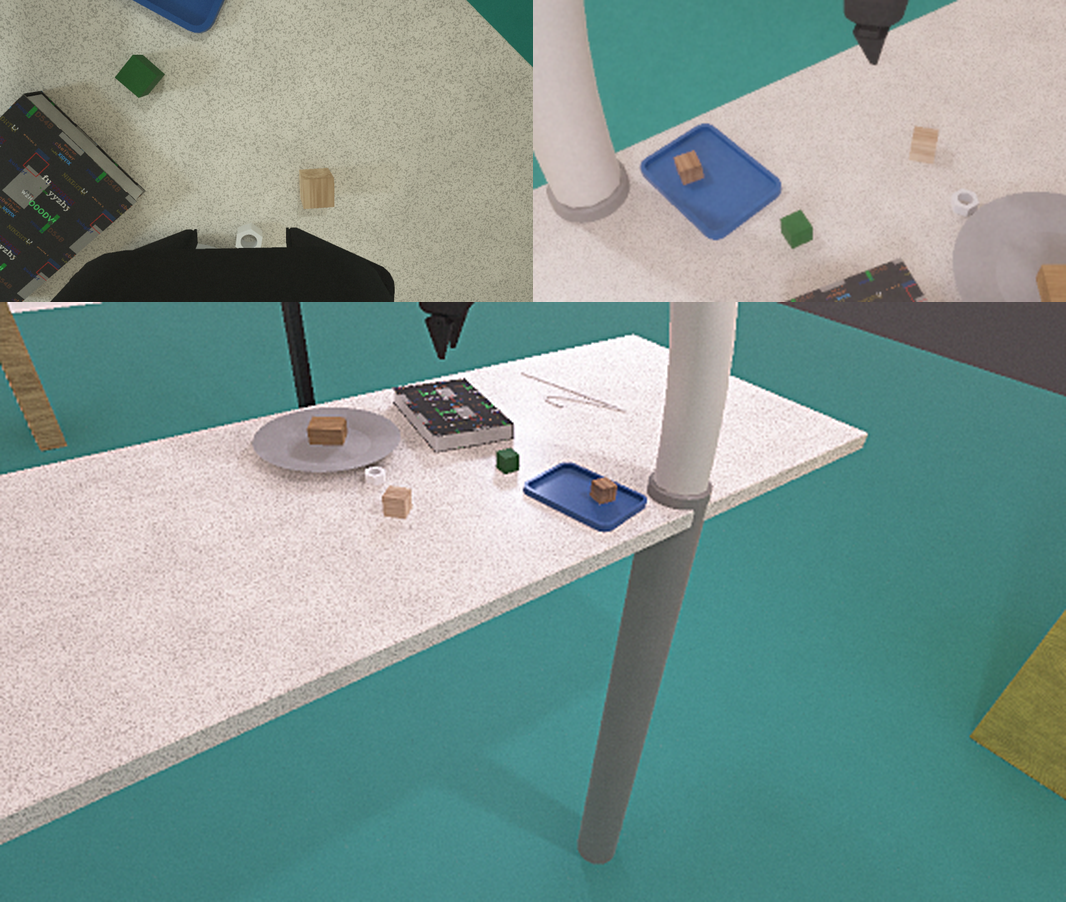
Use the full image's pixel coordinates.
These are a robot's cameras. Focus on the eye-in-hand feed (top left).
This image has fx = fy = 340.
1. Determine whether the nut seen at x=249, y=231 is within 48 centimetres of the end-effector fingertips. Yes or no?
yes
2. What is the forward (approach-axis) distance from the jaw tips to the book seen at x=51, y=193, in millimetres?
166 millimetres
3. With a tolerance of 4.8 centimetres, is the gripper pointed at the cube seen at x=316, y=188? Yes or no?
no
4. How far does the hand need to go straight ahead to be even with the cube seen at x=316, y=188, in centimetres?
16.5 centimetres
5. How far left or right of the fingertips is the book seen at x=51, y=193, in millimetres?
185 millimetres to the left
